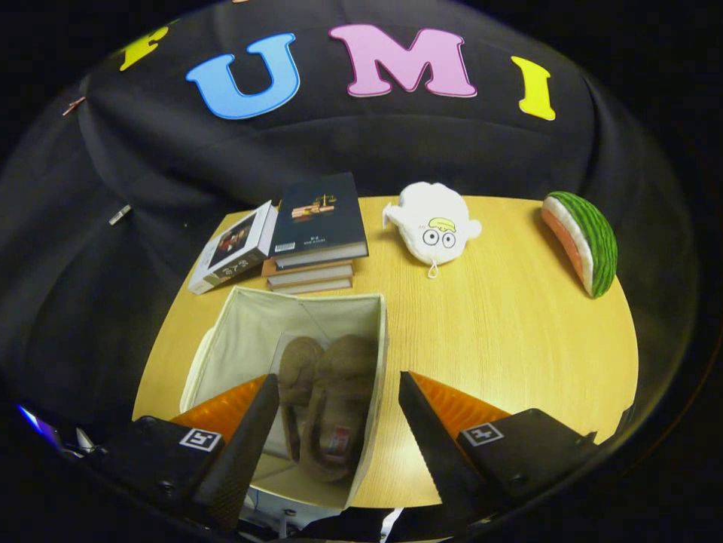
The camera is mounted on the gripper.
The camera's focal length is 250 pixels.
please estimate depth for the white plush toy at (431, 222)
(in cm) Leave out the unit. 43.4
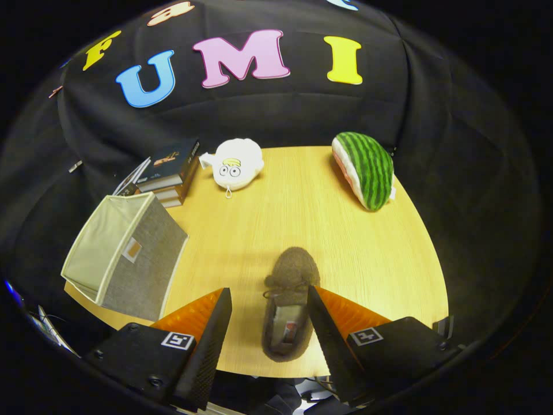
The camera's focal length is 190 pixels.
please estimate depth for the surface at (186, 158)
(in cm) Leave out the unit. 52.5
